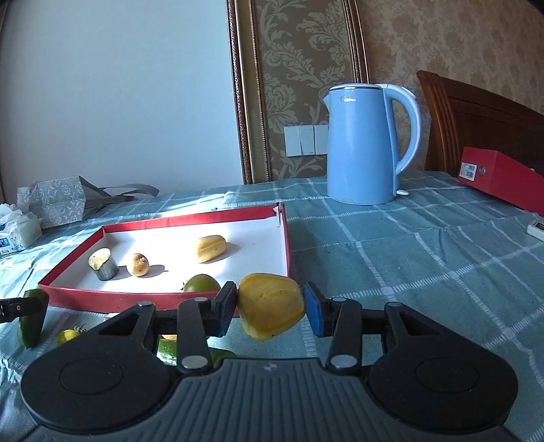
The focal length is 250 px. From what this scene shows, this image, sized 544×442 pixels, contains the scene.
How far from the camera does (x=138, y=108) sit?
69.8 centimetres

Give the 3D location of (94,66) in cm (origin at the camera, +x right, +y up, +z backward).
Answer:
(-64.0, 58.4, -62.4)

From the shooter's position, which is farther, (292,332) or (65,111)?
(65,111)

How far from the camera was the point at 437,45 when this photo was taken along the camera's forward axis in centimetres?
64.6

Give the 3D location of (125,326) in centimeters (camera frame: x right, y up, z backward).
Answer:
(-5.1, -3.6, -7.5)

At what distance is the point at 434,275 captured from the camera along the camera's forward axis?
0.238 meters

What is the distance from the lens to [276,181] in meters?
0.686

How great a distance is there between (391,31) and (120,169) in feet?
3.584

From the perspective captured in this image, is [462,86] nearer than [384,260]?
No

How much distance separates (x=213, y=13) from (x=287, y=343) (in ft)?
2.911

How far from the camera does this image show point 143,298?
0.675 feet

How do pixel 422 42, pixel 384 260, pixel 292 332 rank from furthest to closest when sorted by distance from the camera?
1. pixel 422 42
2. pixel 384 260
3. pixel 292 332

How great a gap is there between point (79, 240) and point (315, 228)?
47.6cm

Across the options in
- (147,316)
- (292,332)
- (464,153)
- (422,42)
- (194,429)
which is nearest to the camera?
(194,429)

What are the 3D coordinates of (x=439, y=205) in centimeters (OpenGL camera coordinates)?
(33.5, 4.0, -42.2)

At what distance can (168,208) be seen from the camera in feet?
1.826

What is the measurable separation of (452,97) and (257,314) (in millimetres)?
1001

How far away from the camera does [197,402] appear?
0.042 m

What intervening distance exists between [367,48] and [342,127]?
506 mm

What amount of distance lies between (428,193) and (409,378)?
56.6cm

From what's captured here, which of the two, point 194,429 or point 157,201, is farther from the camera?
point 157,201

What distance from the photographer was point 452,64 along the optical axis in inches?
26.52

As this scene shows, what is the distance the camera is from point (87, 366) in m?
0.044
